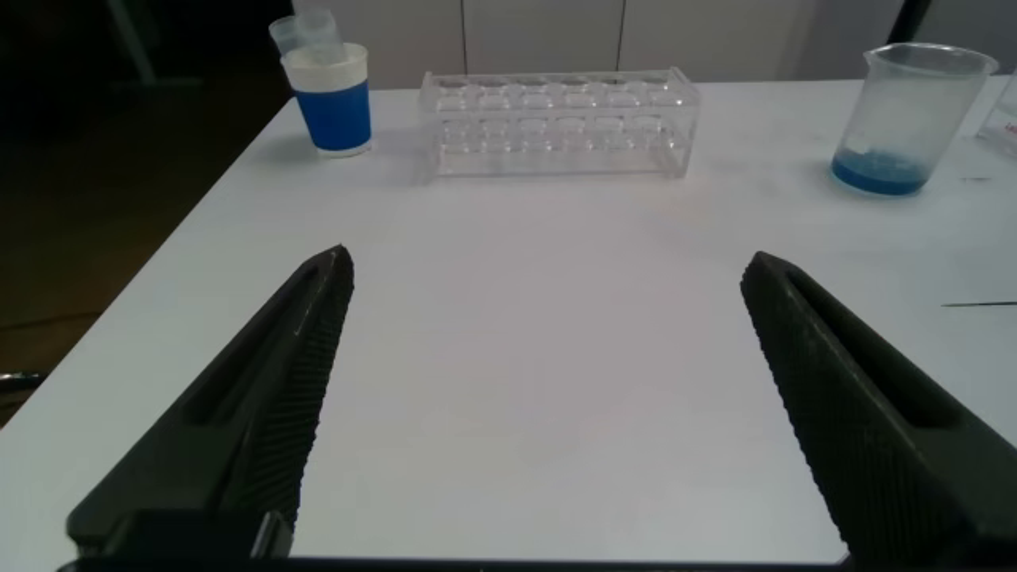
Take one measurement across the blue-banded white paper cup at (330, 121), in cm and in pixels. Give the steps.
Physical span ≈ 8.5 cm
Endpoints: (325, 66), (334, 156)
Apparent span = sqrt((334 - 325)^2 + (156 - 66)^2) = 90 px
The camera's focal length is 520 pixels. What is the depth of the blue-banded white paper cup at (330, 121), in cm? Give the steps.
Depth = focal length * physical span / apparent span = 520 * 8.5 / 90 = 49.1 cm
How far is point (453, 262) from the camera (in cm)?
37.5
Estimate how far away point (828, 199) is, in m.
0.43
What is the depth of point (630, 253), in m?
0.38
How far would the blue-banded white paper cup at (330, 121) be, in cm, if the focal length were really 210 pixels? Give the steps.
Depth = focal length * physical span / apparent span = 210 * 8.5 / 90 = 19.8 cm
